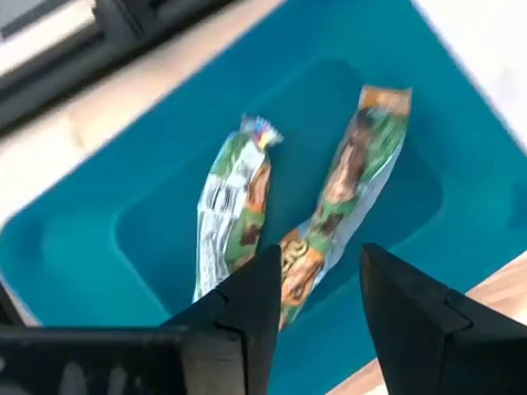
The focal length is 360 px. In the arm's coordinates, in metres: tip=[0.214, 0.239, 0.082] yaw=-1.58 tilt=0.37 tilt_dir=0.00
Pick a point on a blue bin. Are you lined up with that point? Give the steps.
Blue bin: pixel (96, 243)
Going straight down, the gripper lands at: (313, 242)
Offset right in the picture ≈ -0.113 m
Offset up in the picture ≈ -0.002 m
Picture right, in the arm's axes = (cos(yaw), sin(yaw)) = (cos(-1.58), sin(-1.58)) = (-0.009, -1.000)
Picture up, in the arm's axes = (-sin(yaw), cos(yaw)) = (1.000, -0.009)
Move = offset right × picture right + offset up × picture up = -0.113 × (-0.009, -1.000) + (-0.002) × (1.000, -0.009) = (-0.001, 0.113) m
Target = tip + move = (0.214, 0.239) + (-0.001, 0.113) = (0.213, 0.352) m
Distance to move = √((-0.001)² + 0.113²) = 0.113 m
Lined up (within 0.02 m)? 0.113 ≥ 0.02, so no
